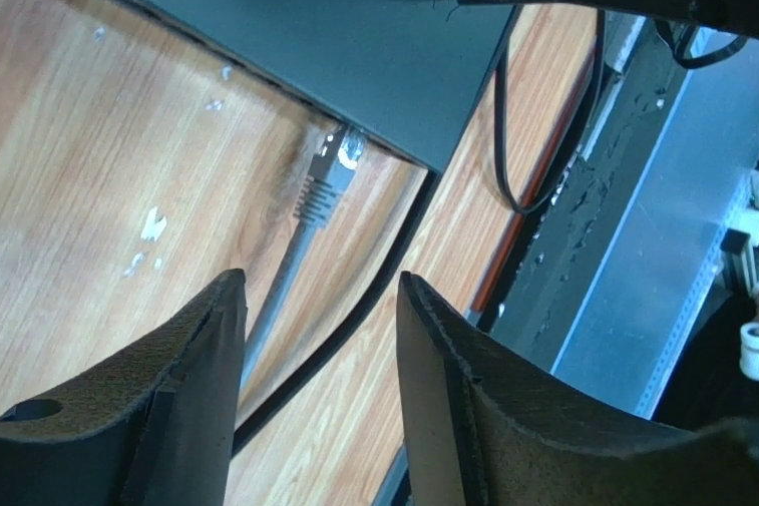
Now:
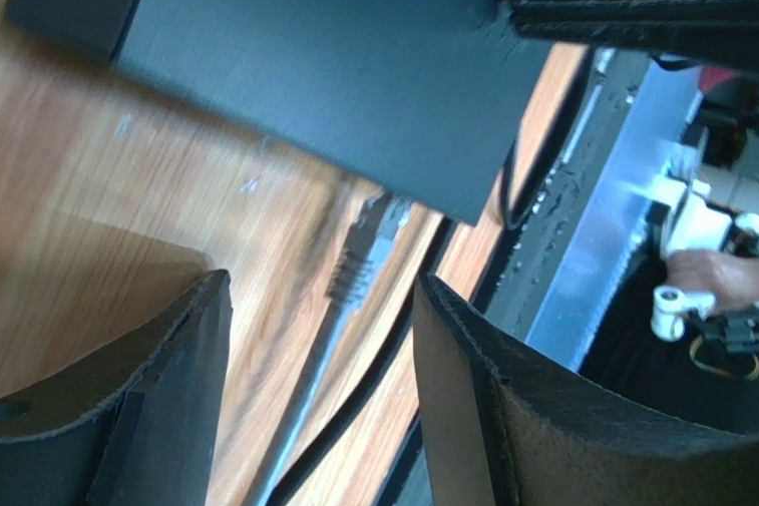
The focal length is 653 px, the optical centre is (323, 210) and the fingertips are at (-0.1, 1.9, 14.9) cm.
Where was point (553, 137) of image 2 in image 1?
[569, 132]
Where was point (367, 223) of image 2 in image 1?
[327, 152]
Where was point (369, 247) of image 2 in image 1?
[327, 171]
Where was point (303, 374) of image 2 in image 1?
[274, 282]
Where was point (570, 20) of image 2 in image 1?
out of view
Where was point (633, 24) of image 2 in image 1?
out of view
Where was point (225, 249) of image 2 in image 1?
[194, 158]
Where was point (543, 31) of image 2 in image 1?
out of view
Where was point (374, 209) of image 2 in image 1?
[334, 140]
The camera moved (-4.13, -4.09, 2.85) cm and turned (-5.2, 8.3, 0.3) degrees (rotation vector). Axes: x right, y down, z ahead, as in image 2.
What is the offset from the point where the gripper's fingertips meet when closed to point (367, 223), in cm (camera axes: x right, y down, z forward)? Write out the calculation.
Same point in image 1: (327, 152)
Lens distortion: small
With the camera's turn undone = (327, 152) rotated by (5.2, -8.3, -0.3) degrees = (231, 91)
Disparity in x = 231 - 367 = -136 px
Pixels from centre = 231 - 323 = -92 px
Depth = (focal length × move right - pixels from centre × move ahead) / disparity = (653 × (-4.13) - (-92) × 2.85) / (-136) = (-2696.89 - (-262.2)) / (-136) = -2434.69 / (-136) = 17.9 cm
Right of the camera = (x - centre x) × depth / focal length = (367 - 323) × 17.9 / 653 = 1.2 cm
Down from the camera = (y - centre y) × depth / focal length = (223 - 210) × 17.9 / 653 = 0.4 cm
Offset = (right, down, depth) - fingertips = (1.2, 0.4, 17.9) - (-0.1, 1.9, 14.9) = (1.3, -1.5, 3.0) cm
Between the fingers? no
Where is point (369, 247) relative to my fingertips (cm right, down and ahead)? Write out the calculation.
Same point in image 1: (327, 171)
Lens distortion: small
With the camera's turn undone = (327, 171) rotated by (5.2, -8.3, -0.3) degrees = (231, 110)
Disparity in x = 231 - 369 = -138 px
Pixels from centre = 231 - 323 = -92 px
Depth = (focal length × move right - pixels from centre × move ahead) / disparity = (653 × (-4.13) - (-92) × 2.85) / (-138) = (-2696.89 - (-262.2)) / (-138) = -2434.69 / (-138) = 17.6 cm
Right of the camera = (x - centre x) × depth / focal length = (369 - 323) × 17.6 / 653 = 1.2 cm
Down from the camera = (y - centre y) × depth / focal length = (247 - 210) × 17.6 / 653 = 1.0 cm
Offset = (right, down, depth) - fingertips = (1.2, 1.0, 17.6) - (-0.1, 1.9, 14.9) = (1.3, -0.9, 2.7) cm
Between the fingers? no
